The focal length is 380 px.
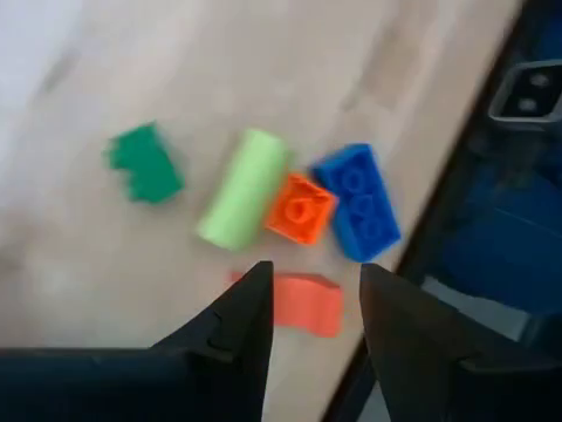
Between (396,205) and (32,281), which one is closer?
(32,281)

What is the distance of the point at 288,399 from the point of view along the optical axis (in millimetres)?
248

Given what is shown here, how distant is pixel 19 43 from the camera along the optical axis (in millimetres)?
159

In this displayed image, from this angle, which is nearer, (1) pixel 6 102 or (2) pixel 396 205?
(1) pixel 6 102

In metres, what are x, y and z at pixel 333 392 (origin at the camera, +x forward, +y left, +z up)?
(0.262, -0.036, -0.126)

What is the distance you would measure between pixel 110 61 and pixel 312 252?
5.94 inches

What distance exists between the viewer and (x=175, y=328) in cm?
20.8

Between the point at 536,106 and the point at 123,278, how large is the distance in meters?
0.265

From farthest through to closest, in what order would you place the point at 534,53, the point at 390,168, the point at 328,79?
1. the point at 534,53
2. the point at 390,168
3. the point at 328,79

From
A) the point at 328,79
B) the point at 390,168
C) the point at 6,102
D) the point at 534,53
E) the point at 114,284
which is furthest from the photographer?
the point at 534,53

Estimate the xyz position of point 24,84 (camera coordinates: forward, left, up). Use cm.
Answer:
(16.2, 11.2, 5.5)

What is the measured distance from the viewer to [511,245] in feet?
0.903

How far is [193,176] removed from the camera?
7.84 inches

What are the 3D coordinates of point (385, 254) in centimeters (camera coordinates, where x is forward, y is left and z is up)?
(26.2, -7.2, -3.0)

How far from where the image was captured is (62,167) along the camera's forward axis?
0.568 ft

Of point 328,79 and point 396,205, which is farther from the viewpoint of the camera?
point 396,205

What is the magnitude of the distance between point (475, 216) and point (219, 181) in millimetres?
181

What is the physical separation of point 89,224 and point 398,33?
0.696 ft

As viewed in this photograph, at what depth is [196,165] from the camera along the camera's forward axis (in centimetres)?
19.9

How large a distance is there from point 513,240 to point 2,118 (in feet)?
1.035

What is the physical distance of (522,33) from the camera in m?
0.278

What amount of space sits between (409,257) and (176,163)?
0.173 meters

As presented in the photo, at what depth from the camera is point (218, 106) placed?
0.653 feet
